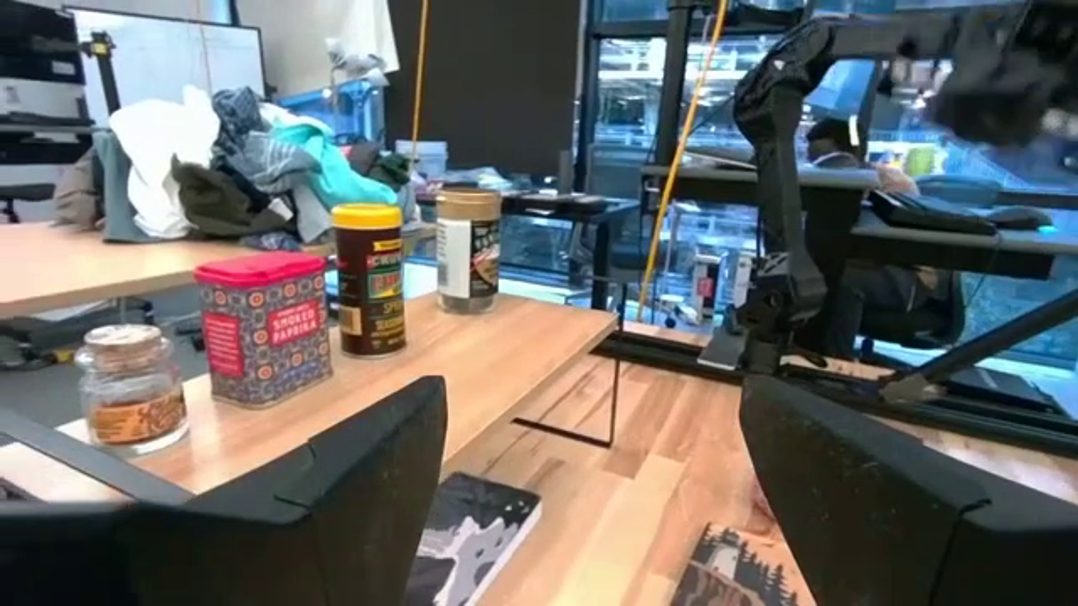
Does the tiny brownish jar at [364, 221] measure less than 7 cm in width? yes
Where the red square tin at [260, 288] currently is, that's where the tiny brownish jar at [364, 221] should go; what's the move in the camera's left/right, up/down and forward/back directions? (in centimetres) left: 3.3 cm; down: 4.7 cm; back: 7.1 cm
